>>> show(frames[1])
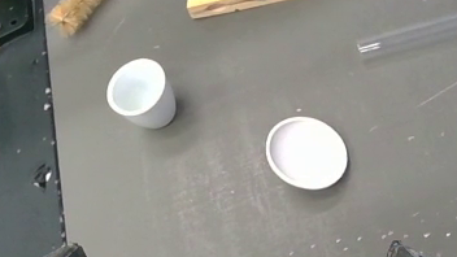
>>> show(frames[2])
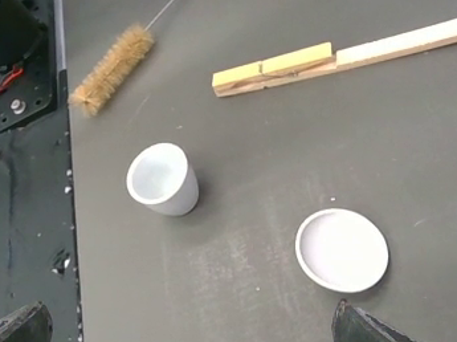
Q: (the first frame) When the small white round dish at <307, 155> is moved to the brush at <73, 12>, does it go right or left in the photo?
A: Left.
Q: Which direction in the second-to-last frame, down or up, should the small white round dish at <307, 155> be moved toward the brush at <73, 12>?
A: Up.
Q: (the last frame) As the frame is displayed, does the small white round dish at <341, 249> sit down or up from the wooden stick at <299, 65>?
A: Down.
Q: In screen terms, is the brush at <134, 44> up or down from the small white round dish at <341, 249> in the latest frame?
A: Up.
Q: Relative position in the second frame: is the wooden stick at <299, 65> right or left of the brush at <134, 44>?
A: Right.
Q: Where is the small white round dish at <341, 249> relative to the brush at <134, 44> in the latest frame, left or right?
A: Right.
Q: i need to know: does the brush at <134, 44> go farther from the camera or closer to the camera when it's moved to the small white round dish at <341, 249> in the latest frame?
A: Closer.
